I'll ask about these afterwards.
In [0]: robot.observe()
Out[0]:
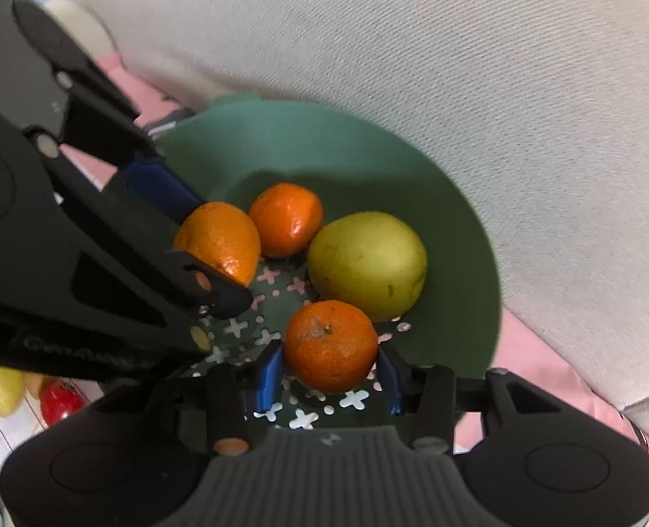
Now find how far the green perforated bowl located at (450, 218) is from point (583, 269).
About 10.8 centimetres apart.
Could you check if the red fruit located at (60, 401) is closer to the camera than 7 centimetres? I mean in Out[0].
nope
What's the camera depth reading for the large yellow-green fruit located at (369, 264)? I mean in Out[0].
Roughly 16.1 centimetres.
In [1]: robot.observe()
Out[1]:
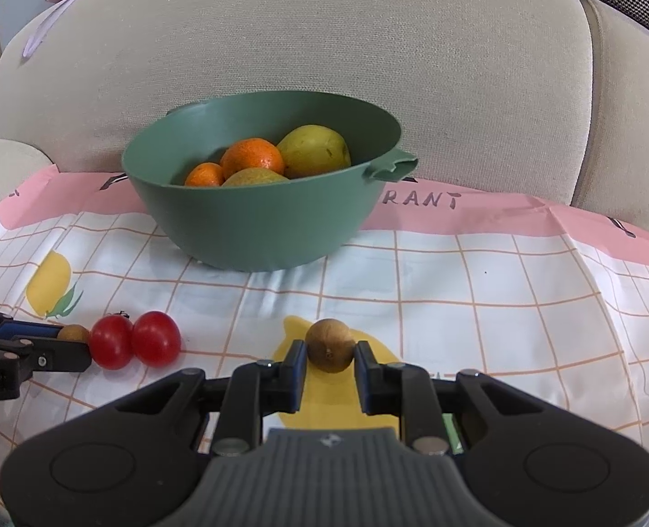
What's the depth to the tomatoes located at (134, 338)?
Depth: 16.6 centimetres.
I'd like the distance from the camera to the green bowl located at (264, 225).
That's 17.1 centimetres.
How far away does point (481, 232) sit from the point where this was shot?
24.8 centimetres or so.
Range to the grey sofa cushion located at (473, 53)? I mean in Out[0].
Approximately 14.5 centimetres.
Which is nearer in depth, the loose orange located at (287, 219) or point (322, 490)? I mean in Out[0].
That's point (322, 490).
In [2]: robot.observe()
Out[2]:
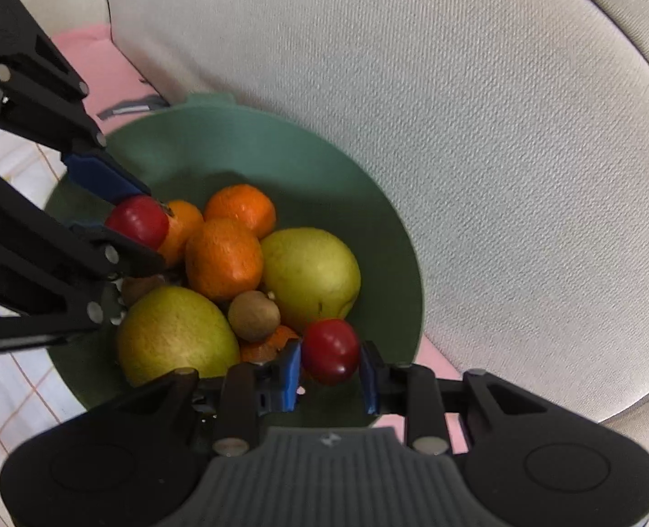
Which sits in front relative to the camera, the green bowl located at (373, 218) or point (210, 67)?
That would be the green bowl located at (373, 218).
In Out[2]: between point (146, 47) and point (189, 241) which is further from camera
Point (146, 47), by depth.
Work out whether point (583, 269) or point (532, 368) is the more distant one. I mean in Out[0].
The farther one is point (532, 368).
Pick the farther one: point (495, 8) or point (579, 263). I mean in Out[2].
My answer is point (579, 263).
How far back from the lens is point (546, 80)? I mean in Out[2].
About 15.6 centimetres from the camera.
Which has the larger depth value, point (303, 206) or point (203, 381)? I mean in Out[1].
Farther: point (303, 206)
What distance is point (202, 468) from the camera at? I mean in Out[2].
It's 4.8 centimetres away.
